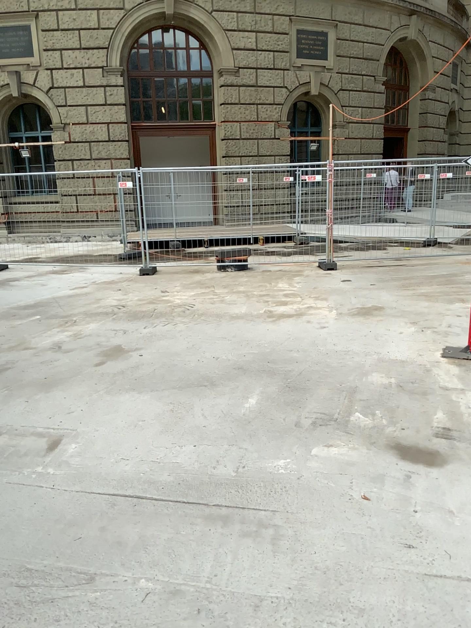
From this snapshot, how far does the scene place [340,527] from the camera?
224 cm

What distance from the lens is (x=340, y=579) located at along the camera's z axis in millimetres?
1945

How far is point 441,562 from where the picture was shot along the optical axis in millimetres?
2033

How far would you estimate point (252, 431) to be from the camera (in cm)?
317

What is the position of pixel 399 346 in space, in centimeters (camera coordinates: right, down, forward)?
(153, 32, 488)

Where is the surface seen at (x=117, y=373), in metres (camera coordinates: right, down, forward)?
(-0.98, 0.50, 4.28)

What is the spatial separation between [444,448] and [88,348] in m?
3.26

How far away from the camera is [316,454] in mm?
2881

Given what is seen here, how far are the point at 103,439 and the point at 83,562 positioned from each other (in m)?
1.08

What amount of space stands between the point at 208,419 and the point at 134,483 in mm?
834

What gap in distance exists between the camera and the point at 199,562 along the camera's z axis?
2.06 m

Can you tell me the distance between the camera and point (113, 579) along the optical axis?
1.97 m

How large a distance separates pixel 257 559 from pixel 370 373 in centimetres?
239

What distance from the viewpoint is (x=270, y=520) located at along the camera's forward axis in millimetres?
2299

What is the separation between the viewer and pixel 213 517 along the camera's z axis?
233cm

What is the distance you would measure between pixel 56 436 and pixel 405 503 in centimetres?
201

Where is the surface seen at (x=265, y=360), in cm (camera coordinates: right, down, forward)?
(25, 42, 453)
